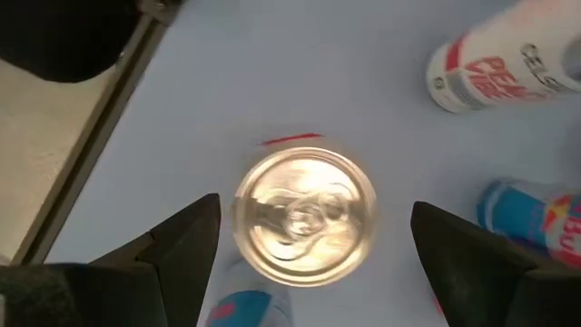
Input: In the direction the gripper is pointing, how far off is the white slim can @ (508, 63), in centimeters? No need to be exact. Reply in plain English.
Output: Only counting the approach direction, the white slim can @ (508, 63) is forward of the fingertip plane by 7 cm.
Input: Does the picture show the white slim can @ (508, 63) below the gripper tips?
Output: No.
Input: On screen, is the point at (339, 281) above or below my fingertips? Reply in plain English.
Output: In the image, the point at (339, 281) is below the fingertips.
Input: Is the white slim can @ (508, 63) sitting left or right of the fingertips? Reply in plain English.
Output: With the gripper as reference, the white slim can @ (508, 63) sits to the right.
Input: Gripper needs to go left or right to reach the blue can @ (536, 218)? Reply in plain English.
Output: The blue can @ (536, 218) lies to the gripper's right.
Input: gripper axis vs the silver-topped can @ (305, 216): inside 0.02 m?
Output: yes
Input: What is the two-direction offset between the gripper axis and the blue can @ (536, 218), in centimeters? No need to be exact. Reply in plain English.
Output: To line the gripper up with the blue can @ (536, 218) in its own frame, it should move 16 cm right and 5 cm down.
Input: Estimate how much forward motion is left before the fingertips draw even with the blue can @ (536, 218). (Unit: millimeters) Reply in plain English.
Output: To be level with the blue can @ (536, 218), the gripper must still advance 79 mm.
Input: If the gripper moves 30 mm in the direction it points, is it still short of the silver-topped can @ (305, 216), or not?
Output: no
